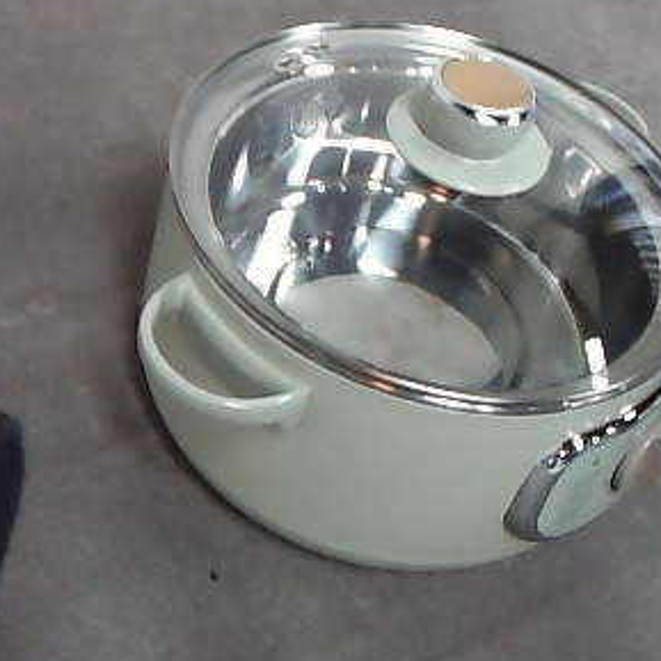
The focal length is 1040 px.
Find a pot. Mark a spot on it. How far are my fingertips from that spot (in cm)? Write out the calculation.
Where the fingertips would meet: pixel (370, 442), depth ~ 13.3 cm
Pot: pixel (378, 472), depth ~ 39.5 cm
Ahead = object depth - fingertip depth = 39.5 - 13.3 = 26.2 cm
Right of the fingertips ~ 0.3 cm
Down from the fingertips ~ 6.5 cm
Straight-line distance = sqrt(ahead**2 + right**2 + down**2) = sqrt(26.2**2 + 0.3**2 + 6.5**2) = 27.0 cm
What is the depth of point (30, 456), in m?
0.472
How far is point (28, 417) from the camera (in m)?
0.486
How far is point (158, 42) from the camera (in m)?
0.716
